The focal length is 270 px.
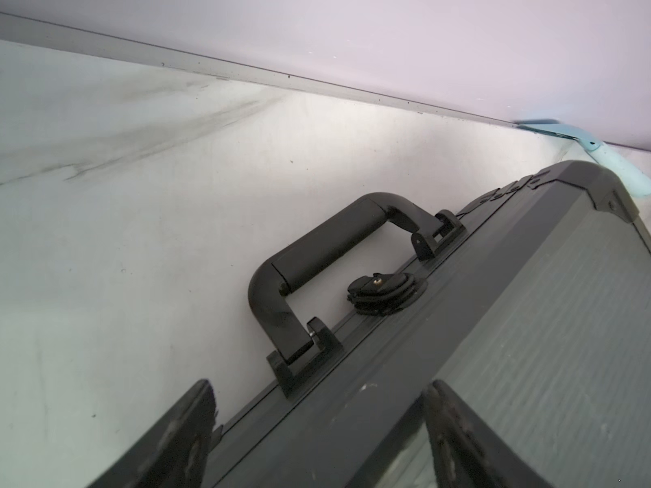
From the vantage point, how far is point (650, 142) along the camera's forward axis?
0.427 m

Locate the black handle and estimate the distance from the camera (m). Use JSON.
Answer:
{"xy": [334, 249], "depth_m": 0.173}

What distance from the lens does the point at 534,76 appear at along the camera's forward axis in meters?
0.287

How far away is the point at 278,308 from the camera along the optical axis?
149 mm

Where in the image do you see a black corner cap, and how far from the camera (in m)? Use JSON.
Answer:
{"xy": [600, 181], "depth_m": 0.156}

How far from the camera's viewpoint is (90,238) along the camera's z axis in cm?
15.1

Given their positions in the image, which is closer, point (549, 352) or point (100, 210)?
point (549, 352)

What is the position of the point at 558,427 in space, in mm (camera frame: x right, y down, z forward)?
(95, 70, 112)

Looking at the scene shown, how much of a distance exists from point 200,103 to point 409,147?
17.1cm

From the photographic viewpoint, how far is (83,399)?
0.139m

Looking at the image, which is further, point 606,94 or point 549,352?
point 606,94

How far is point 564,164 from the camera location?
0.171m

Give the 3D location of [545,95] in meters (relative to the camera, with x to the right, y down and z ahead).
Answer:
(0.254, -0.161, 0.313)

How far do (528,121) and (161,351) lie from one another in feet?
1.369

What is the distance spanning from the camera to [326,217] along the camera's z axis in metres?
0.204

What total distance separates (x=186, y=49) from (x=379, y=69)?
16.2 cm

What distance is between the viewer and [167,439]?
0.230 feet

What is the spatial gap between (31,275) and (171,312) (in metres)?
0.067

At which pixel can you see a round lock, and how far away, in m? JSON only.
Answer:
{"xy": [385, 291], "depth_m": 0.147}
